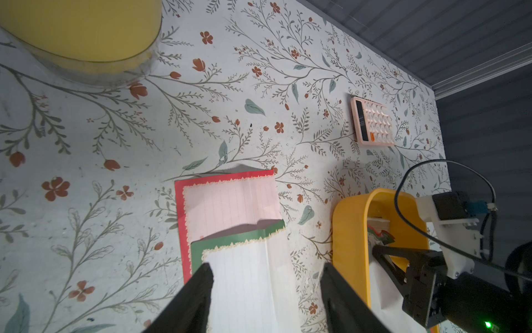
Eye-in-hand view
How far to the side of the end effector does the stationery paper at <226, 201> lie?
=> Probably 45 mm to the left.
How far does the arm still need to advance before the fingertips are even with the stationery paper at <226, 201>?
=> Looks like 109 mm.
